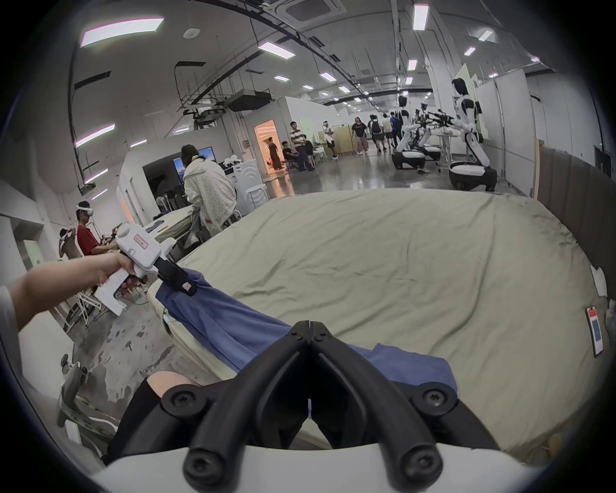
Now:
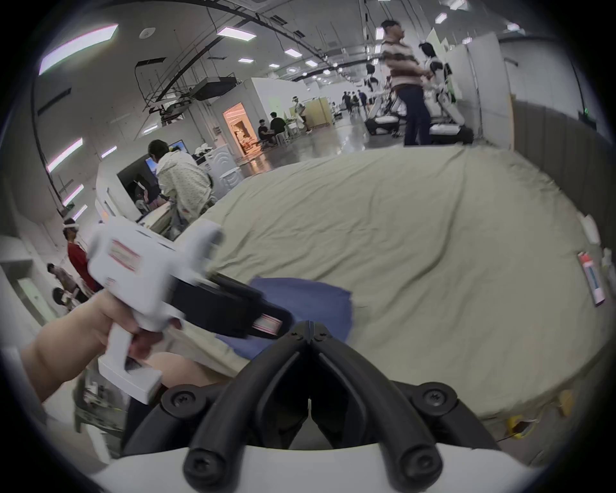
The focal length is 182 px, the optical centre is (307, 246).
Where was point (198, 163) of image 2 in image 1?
[226, 173]
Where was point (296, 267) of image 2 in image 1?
[333, 310]
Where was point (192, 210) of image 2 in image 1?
[216, 221]
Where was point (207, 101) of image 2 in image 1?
[240, 113]
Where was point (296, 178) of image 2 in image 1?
[328, 209]
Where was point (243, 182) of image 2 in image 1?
[271, 202]
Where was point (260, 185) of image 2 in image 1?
[290, 209]
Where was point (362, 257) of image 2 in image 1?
[400, 309]
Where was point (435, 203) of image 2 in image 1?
[468, 257]
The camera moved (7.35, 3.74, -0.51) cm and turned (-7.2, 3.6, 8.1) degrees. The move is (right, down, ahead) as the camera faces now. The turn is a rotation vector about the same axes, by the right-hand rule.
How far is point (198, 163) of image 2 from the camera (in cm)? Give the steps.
Match in image 1: (226, 173)
Lens distortion: too large to triangulate
Depth ≈ 232.7 cm
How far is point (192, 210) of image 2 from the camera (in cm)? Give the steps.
Match in image 1: (216, 221)
Lens distortion: too large to triangulate
Depth ≈ 135.4 cm
